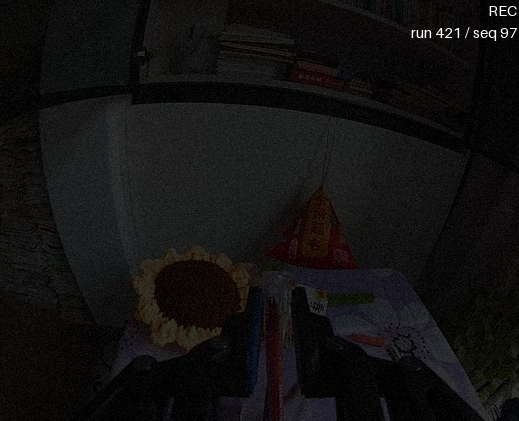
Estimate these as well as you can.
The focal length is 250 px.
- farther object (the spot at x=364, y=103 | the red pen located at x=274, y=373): the spot at x=364, y=103
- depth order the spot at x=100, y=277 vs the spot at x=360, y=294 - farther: the spot at x=100, y=277
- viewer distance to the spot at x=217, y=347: 73mm
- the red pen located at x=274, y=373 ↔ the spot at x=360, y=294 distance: 391mm
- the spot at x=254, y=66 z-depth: 557mm
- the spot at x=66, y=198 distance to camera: 526mm
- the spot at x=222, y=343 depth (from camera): 75mm
